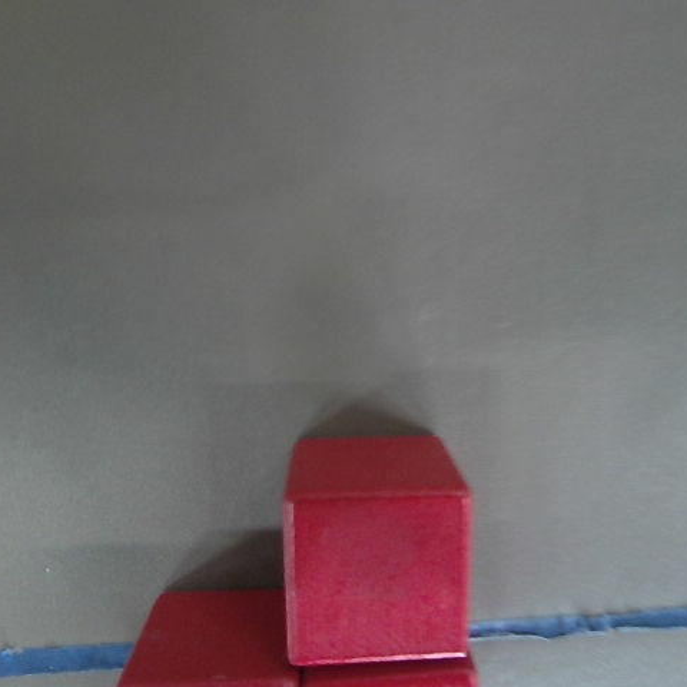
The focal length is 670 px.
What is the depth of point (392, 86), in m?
0.207
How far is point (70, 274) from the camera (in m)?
0.209
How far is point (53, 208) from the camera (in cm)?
20.5
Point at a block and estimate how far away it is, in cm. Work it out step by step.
Pixel: (377, 508)
Edges: (285, 552), (470, 548)
Span in pixels = √((470 - 285)² + (552 - 548)²) = 185 px
Actual span ≈ 4.8 cm
Depth = focal length × actual span / span in pixels = 670 × 4.8 / 185 = 17.4 cm
